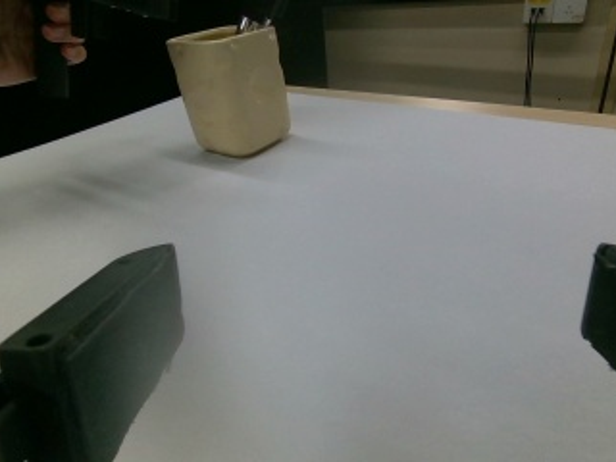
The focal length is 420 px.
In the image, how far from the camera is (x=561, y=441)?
142 millimetres

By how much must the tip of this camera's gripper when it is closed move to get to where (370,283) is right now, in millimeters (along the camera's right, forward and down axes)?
(17, 120, 23)

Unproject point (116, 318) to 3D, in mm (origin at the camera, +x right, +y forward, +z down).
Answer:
(-31, 71, 14)

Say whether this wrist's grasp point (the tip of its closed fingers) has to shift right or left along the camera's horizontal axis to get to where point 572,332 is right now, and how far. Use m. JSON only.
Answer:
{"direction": "right", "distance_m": 0.102}

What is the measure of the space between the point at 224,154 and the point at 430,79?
1.328 m

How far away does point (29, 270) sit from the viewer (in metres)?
0.302

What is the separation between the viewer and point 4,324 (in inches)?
10.08

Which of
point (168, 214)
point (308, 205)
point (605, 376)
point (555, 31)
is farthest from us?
point (555, 31)

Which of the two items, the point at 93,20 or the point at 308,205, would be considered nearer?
the point at 308,205

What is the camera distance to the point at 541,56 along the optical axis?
126.3 centimetres

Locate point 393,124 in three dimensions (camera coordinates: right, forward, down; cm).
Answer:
(9.1, 43.7, -11.3)

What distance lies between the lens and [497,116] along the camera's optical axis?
412 millimetres

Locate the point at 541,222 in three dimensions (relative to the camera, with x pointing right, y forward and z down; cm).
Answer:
(14.8, 25.2, -0.5)

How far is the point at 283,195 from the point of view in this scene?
1.106ft

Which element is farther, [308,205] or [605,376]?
[308,205]

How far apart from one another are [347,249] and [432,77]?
4.784ft

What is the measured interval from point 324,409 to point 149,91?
983mm

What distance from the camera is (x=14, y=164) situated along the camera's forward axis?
20.00 inches

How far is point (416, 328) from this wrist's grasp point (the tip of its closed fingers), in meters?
0.103

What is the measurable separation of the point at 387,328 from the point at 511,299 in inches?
2.54

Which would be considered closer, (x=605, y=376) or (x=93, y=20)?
(x=605, y=376)

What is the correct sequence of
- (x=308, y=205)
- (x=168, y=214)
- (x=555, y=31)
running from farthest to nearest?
(x=555, y=31) → (x=168, y=214) → (x=308, y=205)

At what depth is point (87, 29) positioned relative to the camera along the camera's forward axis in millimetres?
358

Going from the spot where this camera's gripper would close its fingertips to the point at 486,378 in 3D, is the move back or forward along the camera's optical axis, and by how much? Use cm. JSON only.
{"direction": "forward", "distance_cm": 5.8}

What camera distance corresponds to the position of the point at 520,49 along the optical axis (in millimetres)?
1289

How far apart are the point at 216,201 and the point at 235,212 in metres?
0.031

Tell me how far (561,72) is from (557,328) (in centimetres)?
138.7
